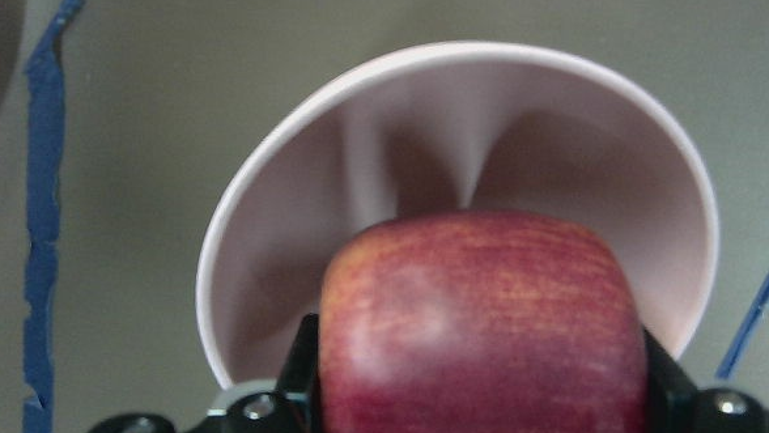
the apple near x=480, y=356 observed depth: 12 cm.
